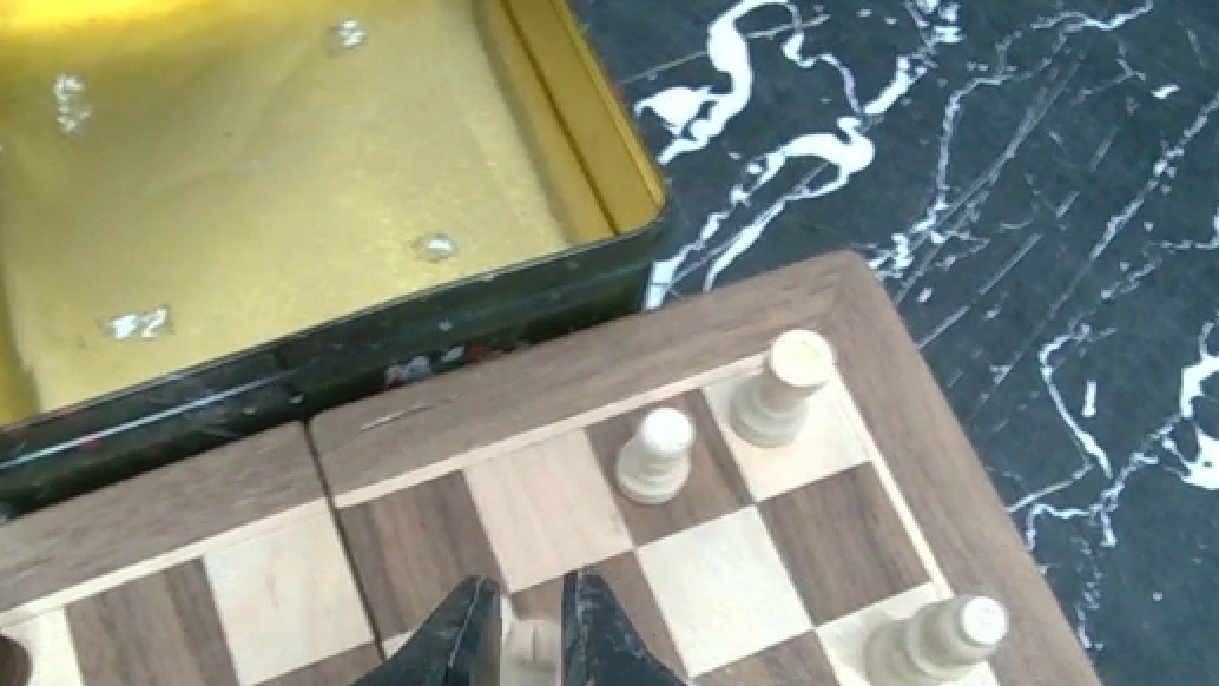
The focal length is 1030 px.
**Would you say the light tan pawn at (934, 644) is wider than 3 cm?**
No

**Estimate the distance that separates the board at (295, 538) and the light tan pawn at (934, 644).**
It comes to 13.2 cm.

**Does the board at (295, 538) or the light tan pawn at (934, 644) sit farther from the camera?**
That would be the board.

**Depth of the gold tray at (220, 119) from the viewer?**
The camera is 28.3 cm from the gold tray at (220, 119).

